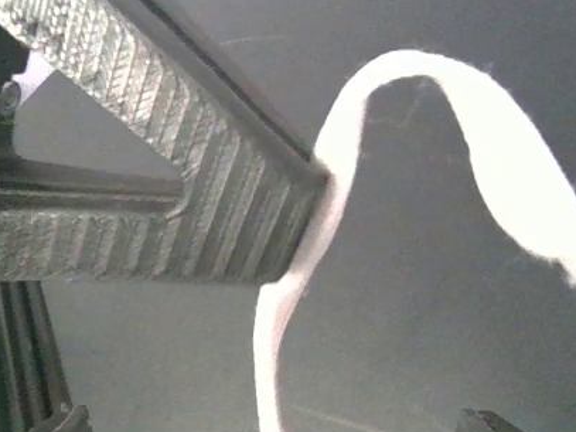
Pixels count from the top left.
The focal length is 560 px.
* **point-to-point distance the point at (207,308)–the point at (357,431) (inches):** 4.1
* **point-to-point distance the point at (473,180)–the point at (565,143) (inches):** 1.5
* **point-to-point distance the point at (130,200)–the point at (12,418) (inches):** 11.9
* **farther from lens, the point at (565,143) or the point at (12,418):** point at (12,418)
* **the point at (357,431) distance to camera (inches):** 8.3
* **depth offset the point at (207,308) relative to the point at (130,200) (inches):** 8.3
